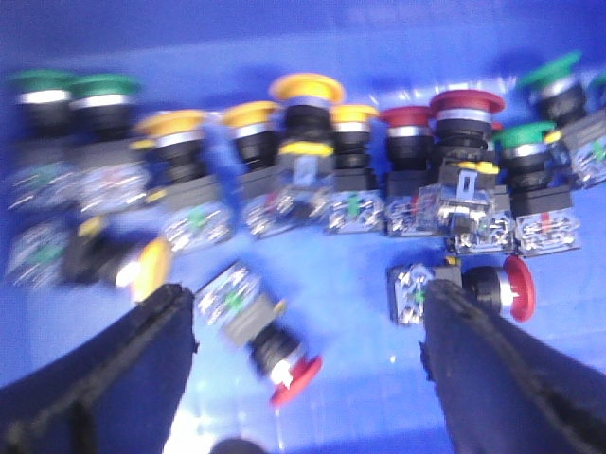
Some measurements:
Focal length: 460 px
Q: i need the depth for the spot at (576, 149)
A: The photo places the spot at (576, 149) at a depth of 274 millimeters.
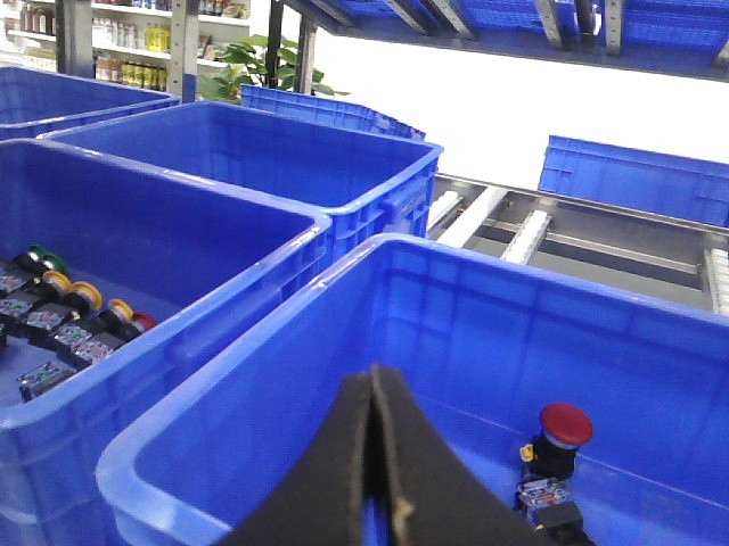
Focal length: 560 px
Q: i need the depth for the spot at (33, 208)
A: The photo places the spot at (33, 208) at a depth of 674 millimeters.
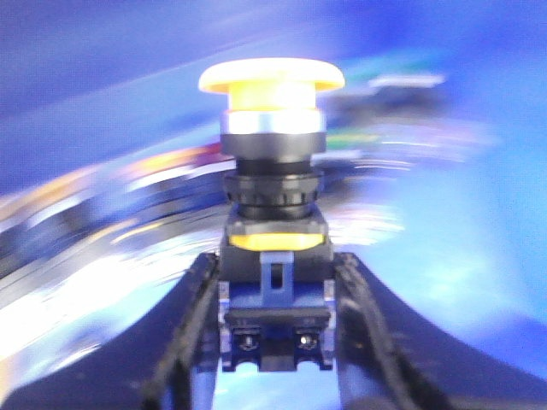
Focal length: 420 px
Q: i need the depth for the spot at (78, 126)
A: The photo places the spot at (78, 126) at a depth of 282 millimeters.
